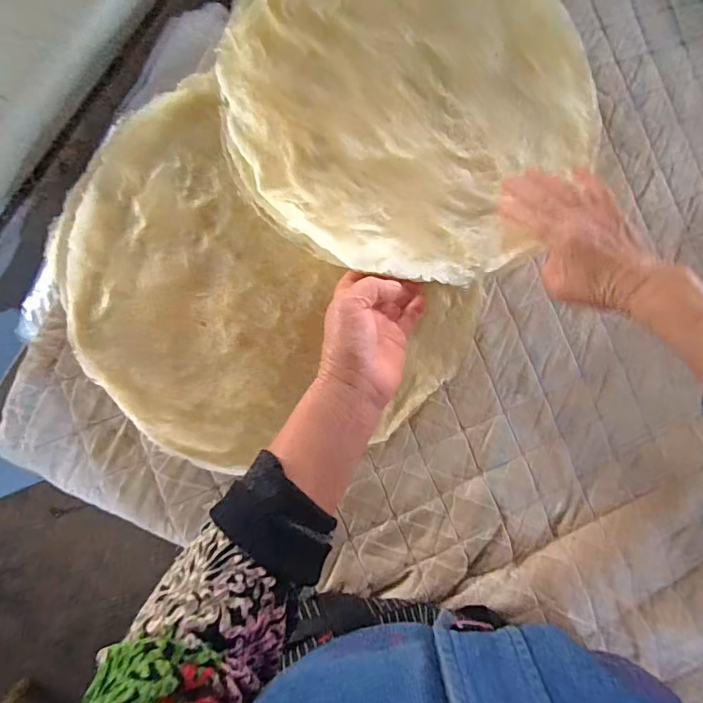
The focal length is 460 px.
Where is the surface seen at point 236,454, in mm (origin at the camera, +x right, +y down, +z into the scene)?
(-100, 87, 414)

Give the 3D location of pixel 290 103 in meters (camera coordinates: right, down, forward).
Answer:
(-0.058, -0.236, 0.418)

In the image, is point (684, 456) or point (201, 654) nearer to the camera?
point (201, 654)

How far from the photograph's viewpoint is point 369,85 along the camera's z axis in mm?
435

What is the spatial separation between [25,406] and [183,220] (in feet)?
0.685

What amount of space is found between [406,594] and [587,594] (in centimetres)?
16.6

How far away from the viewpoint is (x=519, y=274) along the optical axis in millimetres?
466

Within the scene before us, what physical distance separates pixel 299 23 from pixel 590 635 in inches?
24.91

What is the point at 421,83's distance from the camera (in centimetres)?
44.4

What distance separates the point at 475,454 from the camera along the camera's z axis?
1.494 ft

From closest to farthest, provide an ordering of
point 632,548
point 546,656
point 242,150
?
point 546,656 → point 242,150 → point 632,548

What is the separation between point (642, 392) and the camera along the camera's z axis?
0.479m

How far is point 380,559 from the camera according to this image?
0.438 meters

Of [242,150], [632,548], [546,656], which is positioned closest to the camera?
[546,656]

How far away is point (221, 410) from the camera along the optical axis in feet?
1.362

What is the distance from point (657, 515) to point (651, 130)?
40.6 cm

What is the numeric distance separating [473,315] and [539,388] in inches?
3.94

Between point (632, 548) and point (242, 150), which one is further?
point (632, 548)

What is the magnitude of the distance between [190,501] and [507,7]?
56.6cm

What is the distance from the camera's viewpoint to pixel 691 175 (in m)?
0.492

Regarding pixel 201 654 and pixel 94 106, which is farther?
pixel 94 106

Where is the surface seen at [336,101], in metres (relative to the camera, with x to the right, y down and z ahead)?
(-0.014, -0.242, 0.426)

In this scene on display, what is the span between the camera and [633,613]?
450 millimetres
